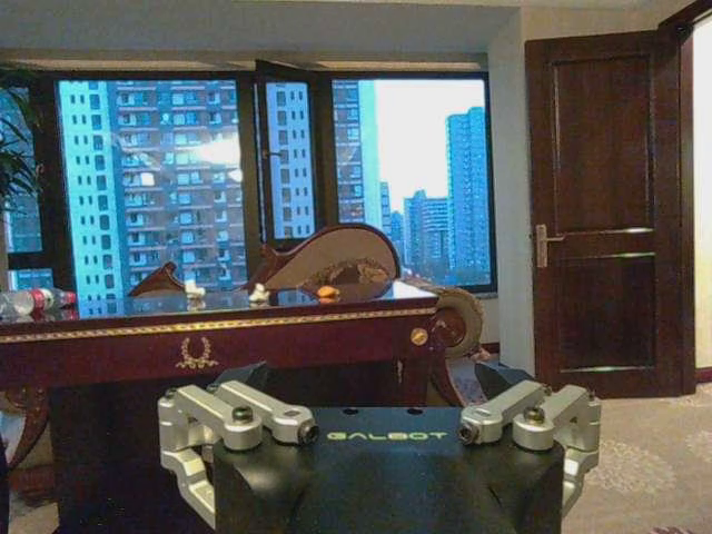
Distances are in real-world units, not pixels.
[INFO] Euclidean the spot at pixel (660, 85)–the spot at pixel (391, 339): 2.28 m
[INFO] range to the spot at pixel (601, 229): 2.33 m
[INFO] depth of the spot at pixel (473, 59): 2.86 m
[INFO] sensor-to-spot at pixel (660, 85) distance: 2.25 m
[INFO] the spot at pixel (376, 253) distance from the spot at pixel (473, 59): 1.55 m
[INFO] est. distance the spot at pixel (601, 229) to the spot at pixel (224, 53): 2.41 m
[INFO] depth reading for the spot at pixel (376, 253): 2.34 m
